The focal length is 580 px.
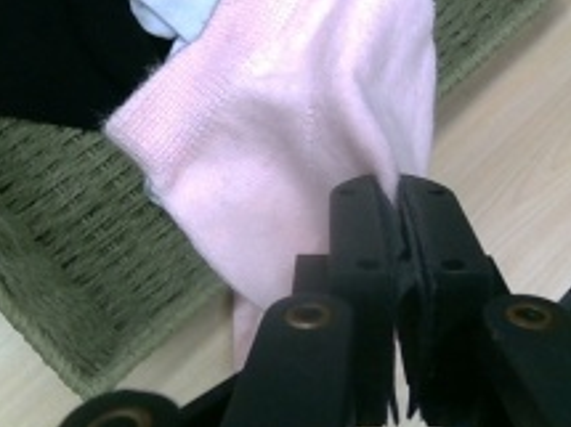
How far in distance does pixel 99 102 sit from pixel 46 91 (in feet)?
0.093

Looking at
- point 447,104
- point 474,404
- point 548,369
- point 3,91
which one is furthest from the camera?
point 447,104

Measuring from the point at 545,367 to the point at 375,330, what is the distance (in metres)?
0.024

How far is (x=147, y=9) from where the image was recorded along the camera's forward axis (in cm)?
31.8

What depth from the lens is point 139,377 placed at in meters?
0.338

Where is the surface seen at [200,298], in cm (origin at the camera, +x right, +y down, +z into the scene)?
(-3.2, 3.3, 22.9)

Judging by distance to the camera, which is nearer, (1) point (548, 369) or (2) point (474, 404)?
(1) point (548, 369)

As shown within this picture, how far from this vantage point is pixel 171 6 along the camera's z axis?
317 mm

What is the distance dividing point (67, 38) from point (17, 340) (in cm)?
16.8

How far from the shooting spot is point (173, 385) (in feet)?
1.116

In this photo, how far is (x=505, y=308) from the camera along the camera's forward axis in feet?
0.239

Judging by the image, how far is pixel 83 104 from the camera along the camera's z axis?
0.328 meters

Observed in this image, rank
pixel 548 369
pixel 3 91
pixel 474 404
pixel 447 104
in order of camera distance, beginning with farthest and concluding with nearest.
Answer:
pixel 447 104
pixel 3 91
pixel 474 404
pixel 548 369

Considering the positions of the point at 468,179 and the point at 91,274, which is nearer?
the point at 91,274

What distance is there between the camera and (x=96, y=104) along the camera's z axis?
32.8cm

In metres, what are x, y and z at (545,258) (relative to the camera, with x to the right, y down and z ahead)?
(0.178, 0.031, 0.382)

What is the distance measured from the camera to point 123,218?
336 mm

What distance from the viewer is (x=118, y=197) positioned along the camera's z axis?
0.335 metres

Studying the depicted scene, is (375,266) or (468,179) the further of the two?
(468,179)

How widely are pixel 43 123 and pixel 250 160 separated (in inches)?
9.36

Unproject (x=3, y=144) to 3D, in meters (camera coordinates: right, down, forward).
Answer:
(-0.154, -0.038, 0.327)

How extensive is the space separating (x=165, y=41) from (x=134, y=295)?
0.144 metres

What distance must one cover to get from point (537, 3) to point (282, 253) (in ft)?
0.649
